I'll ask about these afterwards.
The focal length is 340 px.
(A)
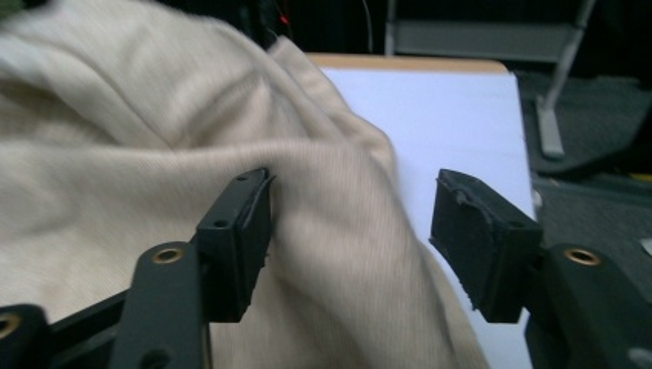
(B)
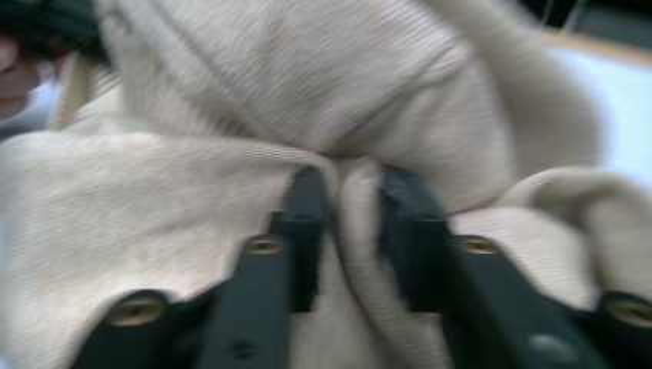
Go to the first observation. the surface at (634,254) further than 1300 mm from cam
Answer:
Nope
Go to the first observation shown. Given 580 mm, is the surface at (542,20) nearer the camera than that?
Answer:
Nope
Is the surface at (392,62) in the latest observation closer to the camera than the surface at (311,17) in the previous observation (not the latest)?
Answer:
Yep
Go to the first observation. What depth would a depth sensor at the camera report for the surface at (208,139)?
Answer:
Around 136 mm
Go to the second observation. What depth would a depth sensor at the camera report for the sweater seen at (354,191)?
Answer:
Around 109 mm
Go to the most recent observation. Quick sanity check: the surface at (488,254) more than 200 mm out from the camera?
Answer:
Nope
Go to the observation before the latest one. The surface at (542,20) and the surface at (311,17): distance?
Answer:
Around 1085 mm
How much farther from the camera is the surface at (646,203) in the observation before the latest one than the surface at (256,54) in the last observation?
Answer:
960 mm
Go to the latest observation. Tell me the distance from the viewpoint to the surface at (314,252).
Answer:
Around 81 mm
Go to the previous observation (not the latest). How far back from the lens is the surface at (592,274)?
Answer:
Around 62 mm
